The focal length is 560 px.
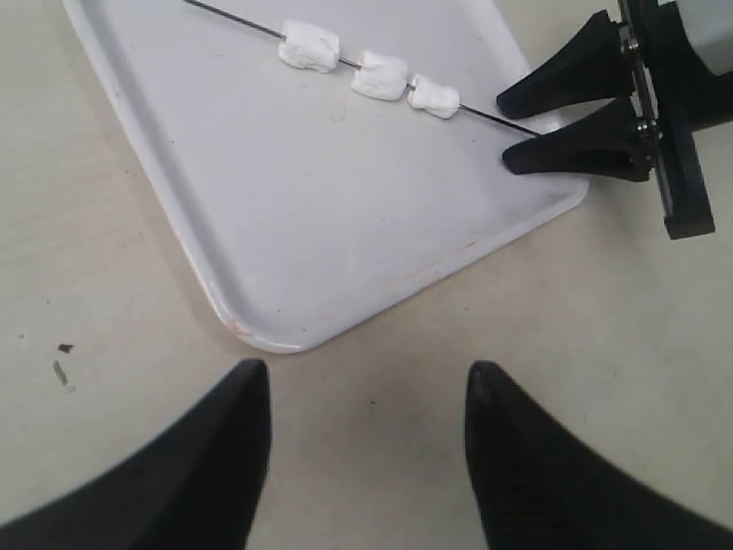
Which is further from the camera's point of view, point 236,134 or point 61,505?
point 236,134

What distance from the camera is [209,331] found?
0.712 feet

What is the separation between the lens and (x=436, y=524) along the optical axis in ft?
0.776

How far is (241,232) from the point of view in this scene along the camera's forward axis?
23.6 centimetres

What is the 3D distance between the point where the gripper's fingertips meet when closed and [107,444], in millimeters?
115

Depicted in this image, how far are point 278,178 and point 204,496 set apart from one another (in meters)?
0.189

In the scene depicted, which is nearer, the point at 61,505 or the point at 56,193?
the point at 61,505

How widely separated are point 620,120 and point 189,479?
0.266m

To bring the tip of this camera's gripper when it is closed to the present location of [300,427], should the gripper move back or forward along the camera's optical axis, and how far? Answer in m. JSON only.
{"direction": "forward", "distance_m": 0.102}

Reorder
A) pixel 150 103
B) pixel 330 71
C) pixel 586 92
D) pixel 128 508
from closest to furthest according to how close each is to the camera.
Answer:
pixel 128 508 < pixel 150 103 < pixel 330 71 < pixel 586 92

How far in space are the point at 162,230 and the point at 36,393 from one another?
7.1 cm

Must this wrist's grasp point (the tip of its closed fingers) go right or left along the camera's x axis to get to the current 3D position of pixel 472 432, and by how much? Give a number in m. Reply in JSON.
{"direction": "right", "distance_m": 0.020}

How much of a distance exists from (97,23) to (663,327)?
1.157 feet

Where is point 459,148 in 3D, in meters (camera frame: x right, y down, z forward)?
(0.054, -0.057, 0.319)

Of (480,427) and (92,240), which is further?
(92,240)

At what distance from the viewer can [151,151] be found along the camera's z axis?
219mm

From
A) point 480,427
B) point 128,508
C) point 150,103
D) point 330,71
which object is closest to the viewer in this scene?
point 128,508

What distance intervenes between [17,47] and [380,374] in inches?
7.67

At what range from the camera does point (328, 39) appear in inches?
11.51

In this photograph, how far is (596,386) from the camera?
311mm

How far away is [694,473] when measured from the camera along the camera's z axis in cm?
32.7

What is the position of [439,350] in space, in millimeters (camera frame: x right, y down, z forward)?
(35, 48, 268)

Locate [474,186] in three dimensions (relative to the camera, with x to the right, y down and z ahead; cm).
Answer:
(6.1, -3.5, 31.5)

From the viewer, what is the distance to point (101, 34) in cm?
23.0

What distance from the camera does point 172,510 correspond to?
66 mm

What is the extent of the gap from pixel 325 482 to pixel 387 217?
0.123m

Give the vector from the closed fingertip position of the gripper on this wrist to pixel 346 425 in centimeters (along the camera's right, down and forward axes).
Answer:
(-0.9, 4.0, 11.2)
